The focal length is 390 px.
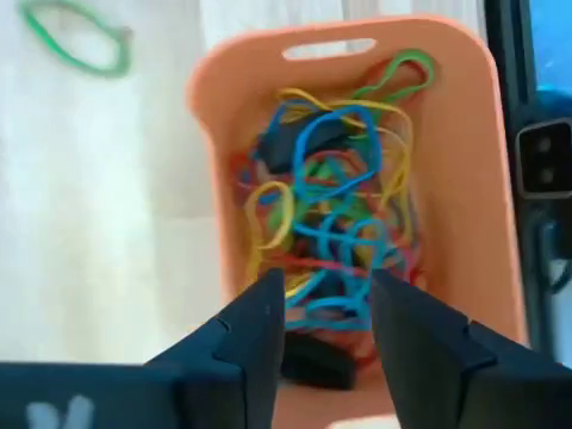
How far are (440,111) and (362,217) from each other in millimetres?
73

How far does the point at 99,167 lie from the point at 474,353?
0.828 feet

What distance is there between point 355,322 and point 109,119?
204 mm

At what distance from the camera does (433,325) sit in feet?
0.232

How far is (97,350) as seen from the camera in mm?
254

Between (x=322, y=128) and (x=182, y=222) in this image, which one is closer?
(x=322, y=128)

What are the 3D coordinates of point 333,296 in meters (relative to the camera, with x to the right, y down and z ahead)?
(0.026, 0.045, 0.212)

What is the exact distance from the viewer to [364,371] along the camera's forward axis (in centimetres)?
23.9

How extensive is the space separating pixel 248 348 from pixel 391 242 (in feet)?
0.634

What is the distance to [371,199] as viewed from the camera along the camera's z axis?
23.9cm

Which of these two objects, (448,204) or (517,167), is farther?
(517,167)

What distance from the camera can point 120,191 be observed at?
0.834 ft

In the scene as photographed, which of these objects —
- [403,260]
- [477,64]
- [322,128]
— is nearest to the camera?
[477,64]

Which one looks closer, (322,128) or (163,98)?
(322,128)

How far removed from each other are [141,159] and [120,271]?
0.248ft

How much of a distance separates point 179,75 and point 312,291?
0.540ft

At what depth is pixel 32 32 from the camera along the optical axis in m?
0.253

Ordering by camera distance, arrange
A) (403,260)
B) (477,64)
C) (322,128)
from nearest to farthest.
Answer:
(477,64), (322,128), (403,260)

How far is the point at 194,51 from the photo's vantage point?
0.255 m

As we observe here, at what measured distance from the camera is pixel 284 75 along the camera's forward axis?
214 millimetres

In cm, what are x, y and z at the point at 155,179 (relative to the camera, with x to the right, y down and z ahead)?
(-8.7, -2.3, 25.5)

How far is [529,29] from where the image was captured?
0.261 m

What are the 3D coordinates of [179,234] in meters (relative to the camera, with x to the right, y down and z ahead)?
(-0.071, 0.013, 0.255)
